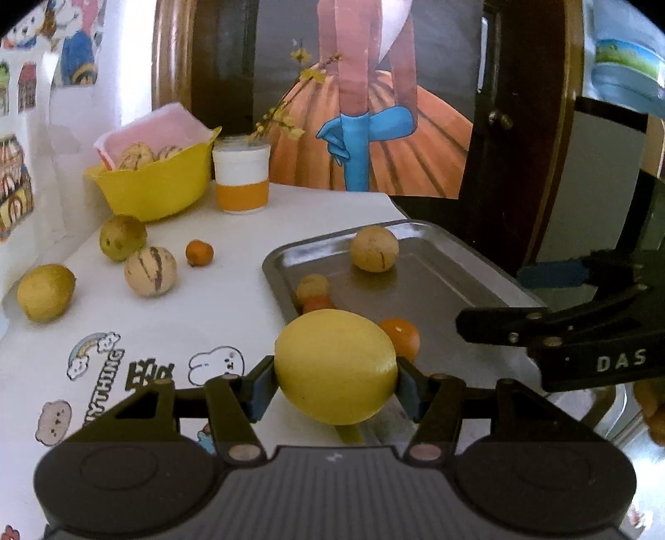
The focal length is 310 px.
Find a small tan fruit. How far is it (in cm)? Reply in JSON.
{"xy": [315, 283], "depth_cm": 24.4}
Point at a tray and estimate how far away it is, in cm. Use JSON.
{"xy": [437, 276], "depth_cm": 28.9}
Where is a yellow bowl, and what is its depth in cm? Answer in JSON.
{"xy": [160, 190], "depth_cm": 33.9}
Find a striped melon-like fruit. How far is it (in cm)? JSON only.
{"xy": [151, 268], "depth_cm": 22.6}
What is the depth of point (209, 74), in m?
0.549
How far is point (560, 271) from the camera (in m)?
0.161
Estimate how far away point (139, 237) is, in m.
0.298
